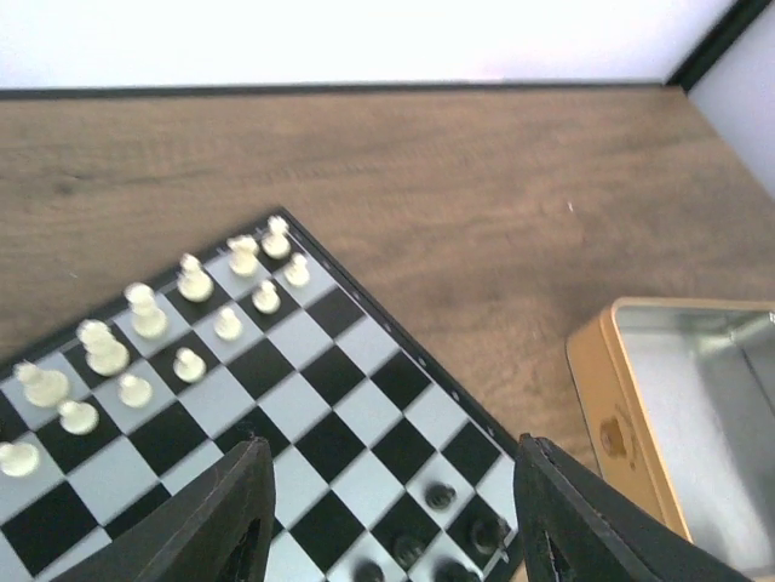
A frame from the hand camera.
fingers to the board seen at (x=361, y=417) forward along the gripper's pointing direction: 0.163 metres.
L/R of the board seen at (x=361, y=417) w.r.t. gripper: Left.
fingertips to the small black pawn seen at (x=440, y=496): 0.201 metres.
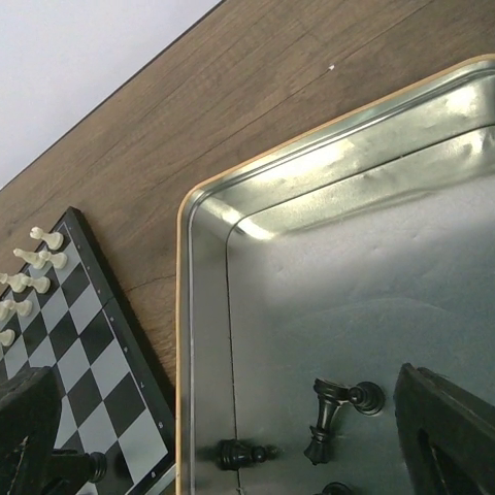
fingers to the board seen at (x=80, y=330) forward along the gripper's pointing direction: 0.198 metres.
L/R of the board seen at (x=80, y=330) w.r.t. gripper: Left.
fingertips to the small black pawn seen at (x=236, y=454): 0.141 metres.
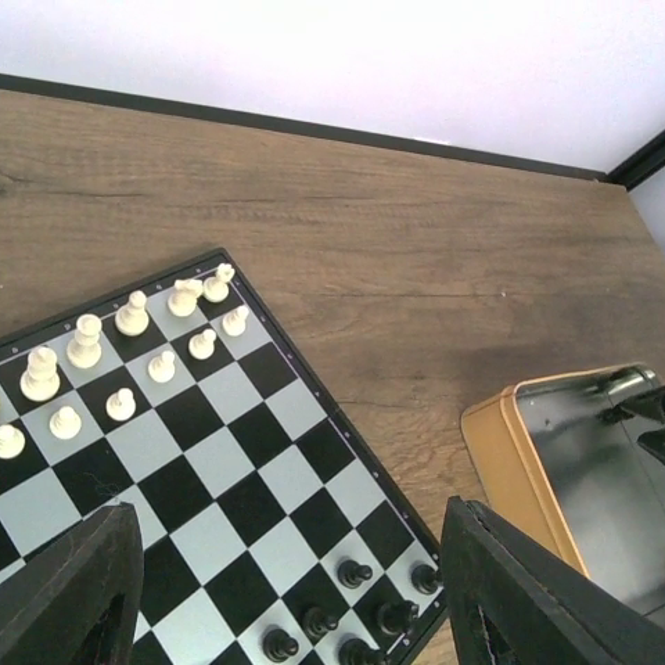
fingers to the board seen at (x=254, y=485) forward along the gripper's pointing direction: 0.183 metres.
L/R of the small black pawn seen at (x=353, y=574) w.r.t. gripper: Right.
